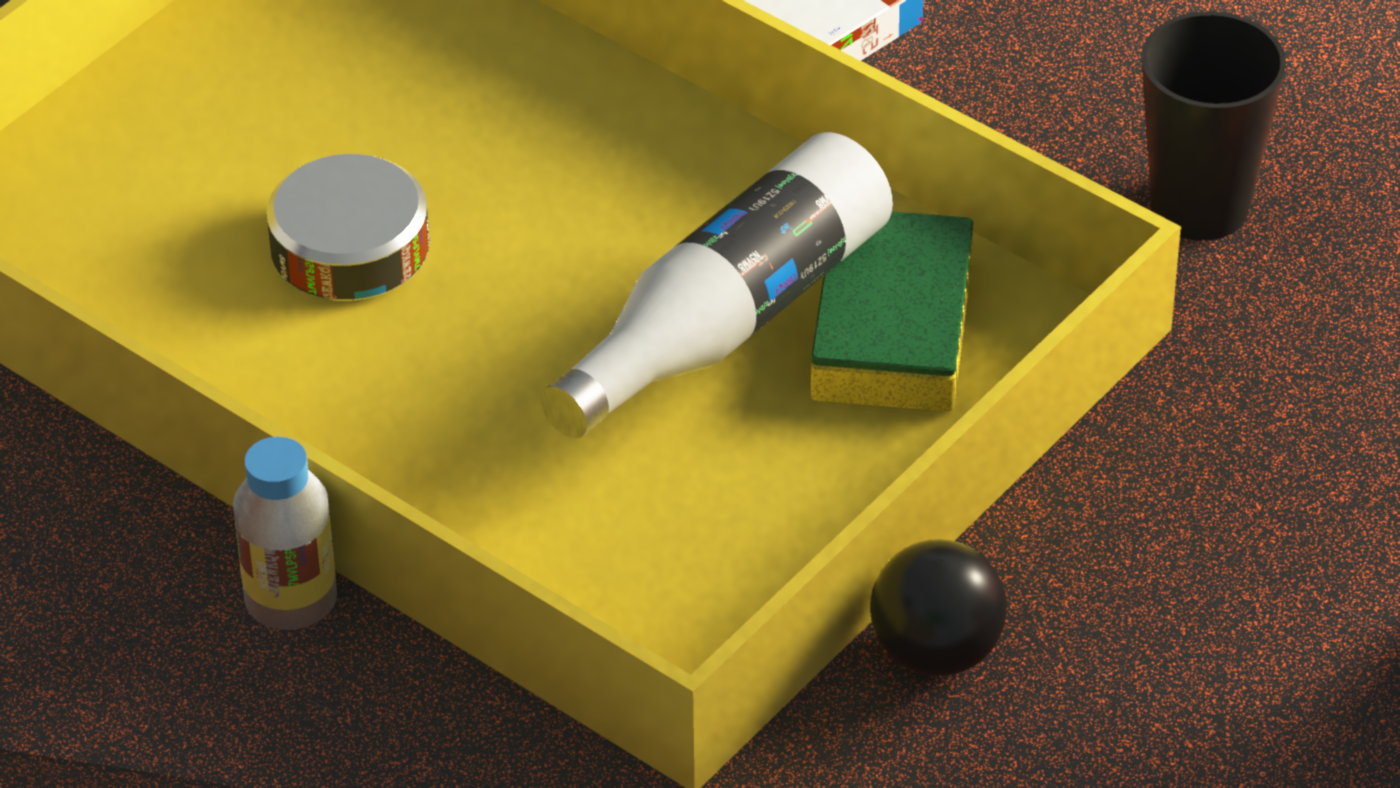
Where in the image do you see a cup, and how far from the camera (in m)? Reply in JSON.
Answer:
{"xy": [1208, 118], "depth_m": 2.392}

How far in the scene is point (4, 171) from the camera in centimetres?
251.2

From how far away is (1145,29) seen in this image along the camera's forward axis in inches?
101.93

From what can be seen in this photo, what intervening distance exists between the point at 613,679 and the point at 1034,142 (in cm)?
48.4

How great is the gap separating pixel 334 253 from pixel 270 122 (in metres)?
0.152

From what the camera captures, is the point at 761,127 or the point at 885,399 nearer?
the point at 885,399

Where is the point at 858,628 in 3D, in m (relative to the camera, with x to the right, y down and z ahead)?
(0.078, 0.116, 2.274)

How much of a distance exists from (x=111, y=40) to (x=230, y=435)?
0.369m

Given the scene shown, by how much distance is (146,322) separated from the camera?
2.430m

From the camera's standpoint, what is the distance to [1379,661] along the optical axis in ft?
7.418

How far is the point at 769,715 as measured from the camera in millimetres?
2236

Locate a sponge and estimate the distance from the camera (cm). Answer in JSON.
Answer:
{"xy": [895, 316], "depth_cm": 238.1}

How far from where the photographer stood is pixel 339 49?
2.579 meters

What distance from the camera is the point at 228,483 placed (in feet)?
7.640

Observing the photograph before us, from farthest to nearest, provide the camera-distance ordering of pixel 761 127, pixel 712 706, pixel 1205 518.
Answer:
pixel 761 127, pixel 1205 518, pixel 712 706

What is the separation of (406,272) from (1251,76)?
461mm

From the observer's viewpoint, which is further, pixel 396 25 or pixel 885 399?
pixel 396 25

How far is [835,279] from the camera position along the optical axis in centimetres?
240.0

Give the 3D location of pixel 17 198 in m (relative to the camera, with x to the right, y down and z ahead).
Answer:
(-0.370, -0.106, 2.497)
